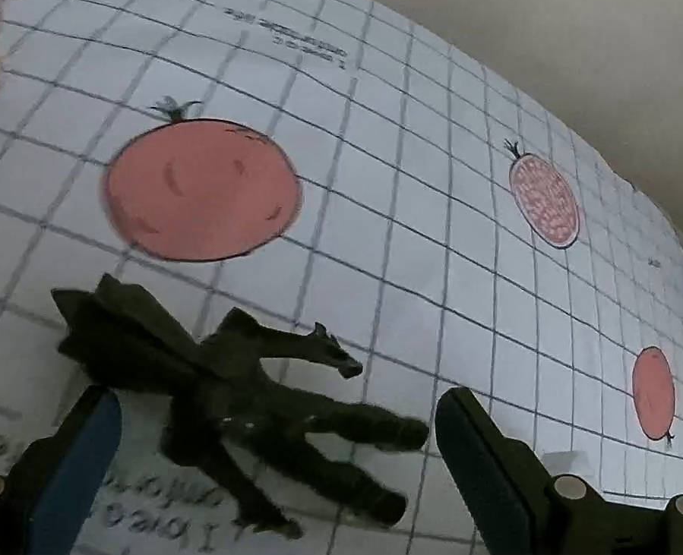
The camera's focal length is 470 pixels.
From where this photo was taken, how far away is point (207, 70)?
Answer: Approx. 178 mm
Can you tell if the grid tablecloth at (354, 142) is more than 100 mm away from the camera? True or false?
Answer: True
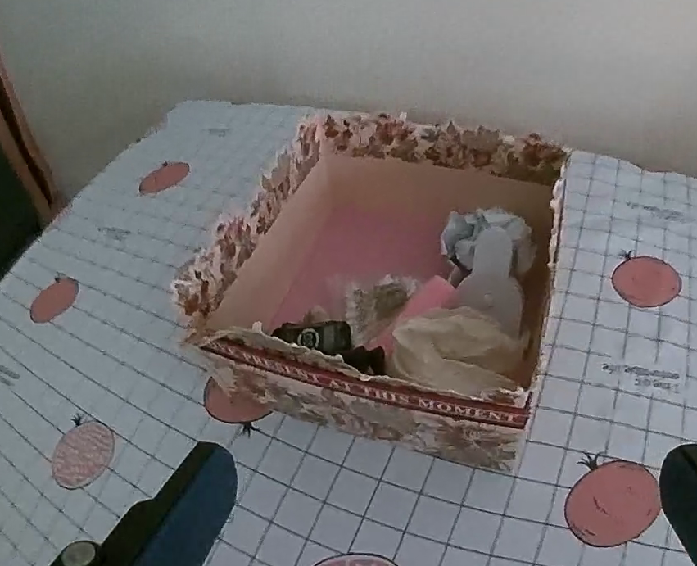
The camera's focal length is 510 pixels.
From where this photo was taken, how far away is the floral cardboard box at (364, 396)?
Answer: Approx. 290 mm
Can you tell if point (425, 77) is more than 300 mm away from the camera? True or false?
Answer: True
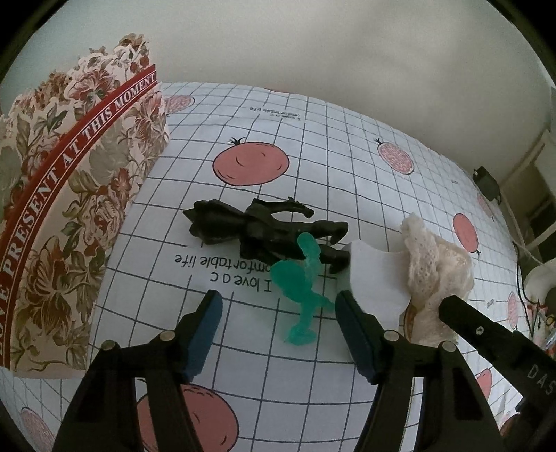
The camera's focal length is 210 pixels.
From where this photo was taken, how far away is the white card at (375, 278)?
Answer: Approx. 124 mm
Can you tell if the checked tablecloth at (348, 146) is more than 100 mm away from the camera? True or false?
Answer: True
